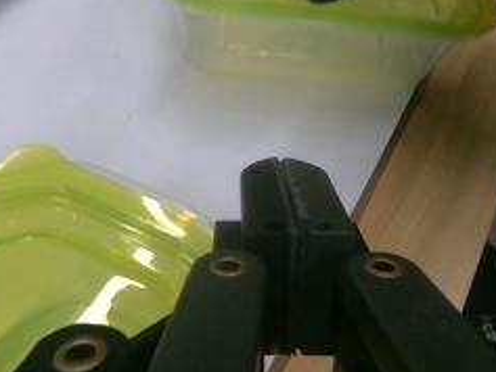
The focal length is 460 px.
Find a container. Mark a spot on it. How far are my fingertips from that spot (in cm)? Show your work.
Where the fingertips would meet: pixel (289, 217), depth ≈ 11.2 cm
Container: pixel (325, 47), depth ≈ 23.1 cm
Forward = object depth - fingertip depth = 23.1 - 11.2 = 11.9 cm
Right of the fingertips ≈ 2.9 cm
Down from the fingertips ≈ -8.5 cm
Straight-line distance = sqrt(forward^2 + right^2 + down^2) = sqrt(11.9^2 + 2.9^2 + (-8.5)^2) = 14.9 cm
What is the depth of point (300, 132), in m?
0.223
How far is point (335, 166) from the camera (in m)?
0.216
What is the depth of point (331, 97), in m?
0.238
